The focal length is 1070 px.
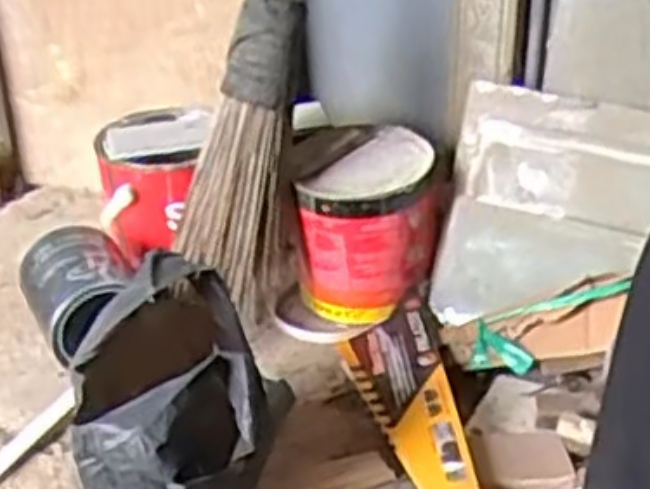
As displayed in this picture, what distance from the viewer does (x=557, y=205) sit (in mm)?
1067

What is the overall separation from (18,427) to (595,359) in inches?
21.56

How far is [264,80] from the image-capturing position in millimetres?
1034

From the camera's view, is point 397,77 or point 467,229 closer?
point 467,229

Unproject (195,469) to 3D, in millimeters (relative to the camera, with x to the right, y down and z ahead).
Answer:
(-110, 190, 899)

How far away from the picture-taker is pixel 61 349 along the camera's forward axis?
1.020 meters

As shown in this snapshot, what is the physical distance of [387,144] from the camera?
1.148m

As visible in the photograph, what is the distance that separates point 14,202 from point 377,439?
65.5cm

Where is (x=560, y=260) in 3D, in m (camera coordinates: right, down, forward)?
(0.231, 0.016, 1.038)

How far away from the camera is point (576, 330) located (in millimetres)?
993

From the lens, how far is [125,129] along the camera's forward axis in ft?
3.750

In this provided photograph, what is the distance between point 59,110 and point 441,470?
27.79 inches

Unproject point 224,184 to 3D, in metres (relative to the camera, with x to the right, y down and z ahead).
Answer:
(-0.095, -0.056, 1.043)

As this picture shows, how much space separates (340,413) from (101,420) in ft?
0.995

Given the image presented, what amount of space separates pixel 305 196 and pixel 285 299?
14.7cm

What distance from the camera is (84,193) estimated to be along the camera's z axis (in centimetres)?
138.8

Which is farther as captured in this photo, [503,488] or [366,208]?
[366,208]

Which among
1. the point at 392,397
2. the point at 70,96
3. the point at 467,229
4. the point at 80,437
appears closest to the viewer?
the point at 80,437

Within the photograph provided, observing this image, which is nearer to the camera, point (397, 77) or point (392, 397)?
point (392, 397)

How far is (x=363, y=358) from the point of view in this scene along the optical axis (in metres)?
1.027

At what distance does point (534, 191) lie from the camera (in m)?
1.081

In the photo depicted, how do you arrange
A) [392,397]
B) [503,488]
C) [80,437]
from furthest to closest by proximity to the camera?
[392,397]
[503,488]
[80,437]

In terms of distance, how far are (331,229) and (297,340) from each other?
124mm
